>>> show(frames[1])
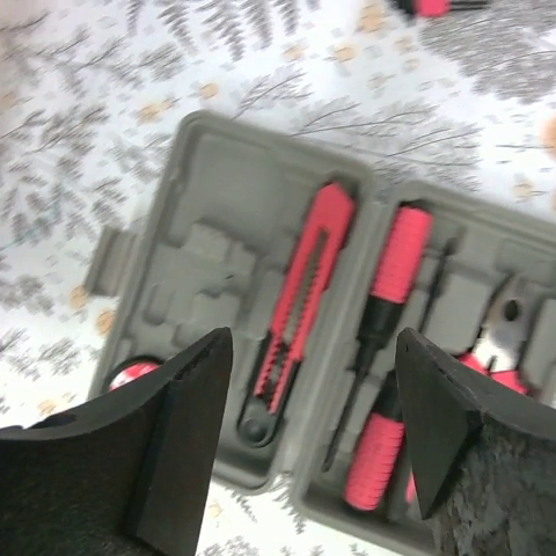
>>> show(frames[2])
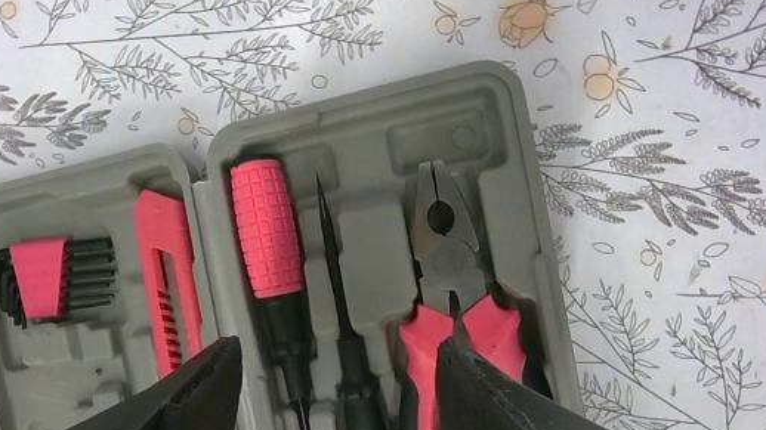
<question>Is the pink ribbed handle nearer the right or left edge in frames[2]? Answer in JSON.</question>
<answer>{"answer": "left"}</answer>
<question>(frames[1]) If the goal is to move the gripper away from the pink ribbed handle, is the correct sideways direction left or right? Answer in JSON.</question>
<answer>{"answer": "left"}</answer>
